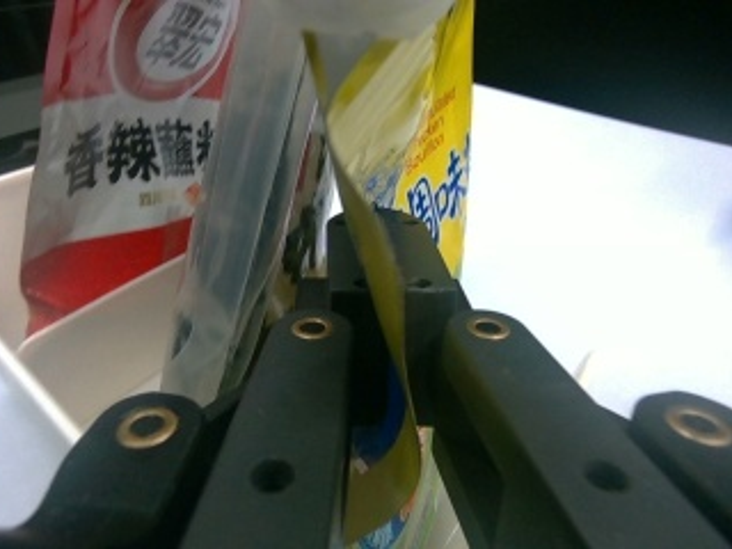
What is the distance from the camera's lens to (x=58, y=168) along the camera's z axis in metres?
0.161

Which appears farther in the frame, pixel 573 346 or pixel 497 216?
pixel 497 216

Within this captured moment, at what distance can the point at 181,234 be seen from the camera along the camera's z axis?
0.742ft

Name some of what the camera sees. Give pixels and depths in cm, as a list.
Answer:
- red-and-white packet (131, 138): 19.6 cm

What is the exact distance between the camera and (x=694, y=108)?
636 mm

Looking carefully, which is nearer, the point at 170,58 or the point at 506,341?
the point at 506,341

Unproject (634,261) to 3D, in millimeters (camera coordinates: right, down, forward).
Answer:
(191, -9, 362)

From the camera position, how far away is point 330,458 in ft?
0.179

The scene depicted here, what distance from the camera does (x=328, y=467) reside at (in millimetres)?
53

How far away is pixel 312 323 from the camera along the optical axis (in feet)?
0.262

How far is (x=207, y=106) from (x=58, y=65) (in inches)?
3.25

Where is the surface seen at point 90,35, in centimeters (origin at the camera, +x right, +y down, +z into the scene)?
(-8.6, -7.4, 14.9)

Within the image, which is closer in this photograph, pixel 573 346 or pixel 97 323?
pixel 97 323

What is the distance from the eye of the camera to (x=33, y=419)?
219 millimetres

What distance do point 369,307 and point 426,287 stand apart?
0.010 m

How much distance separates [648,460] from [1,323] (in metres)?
0.246

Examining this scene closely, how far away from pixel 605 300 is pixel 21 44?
1.724 meters

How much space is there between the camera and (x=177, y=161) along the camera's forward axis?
218 millimetres
